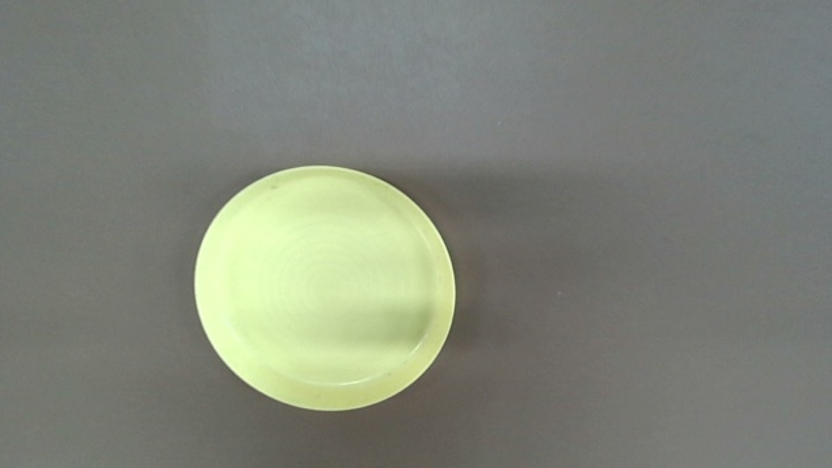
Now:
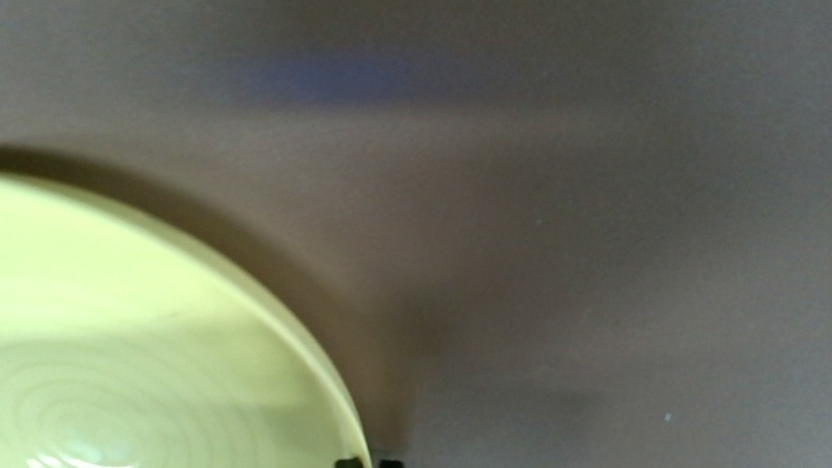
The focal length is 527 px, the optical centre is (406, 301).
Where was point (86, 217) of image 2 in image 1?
[371, 193]
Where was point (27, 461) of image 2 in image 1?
[291, 304]
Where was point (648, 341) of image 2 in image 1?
[552, 256]
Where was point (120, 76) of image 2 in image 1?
[400, 151]
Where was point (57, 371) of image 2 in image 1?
[329, 256]
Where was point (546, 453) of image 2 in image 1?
[515, 308]
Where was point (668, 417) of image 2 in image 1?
[560, 291]
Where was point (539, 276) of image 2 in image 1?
[517, 228]
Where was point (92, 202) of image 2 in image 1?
[376, 188]
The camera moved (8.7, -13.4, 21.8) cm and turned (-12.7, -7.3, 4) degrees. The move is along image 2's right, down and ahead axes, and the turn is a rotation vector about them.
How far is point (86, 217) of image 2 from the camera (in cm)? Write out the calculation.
Match in image 1: (371, 193)
Lens distortion: small
With the camera's turn undone = (371, 193) rotated by (12.7, 7.3, -4) degrees = (426, 64)
Shift in x = 426 − 86 = 340 px
Pixels from centre = 426 − 406 = 20 px
Depth = (focal length × move right − pixels from centre × move ahead) ÷ shift = (527 × 8.7 − 20 × 21.8) ÷ 340 = (4584.9 − 436) ÷ 340 = 4148.9 ÷ 340 = 12.2 cm
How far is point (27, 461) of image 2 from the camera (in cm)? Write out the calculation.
Match in image 1: (291, 304)
Lens distortion: small
With the camera's turn undone = (291, 304) rotated by (12.7, 7.3, -4) degrees = (355, 192)
Shift in x = 355 − 27 = 328 px
Pixels from centre = 355 − 406 = -51 px
Depth = (focal length × move right − pixels from centre × move ahead) ÷ shift = (527 × 8.7 − (-51) × 21.8) ÷ 328 = (4584.9 − (-1111.8)) ÷ 328 = 5696.7 ÷ 328 = 17.4 cm
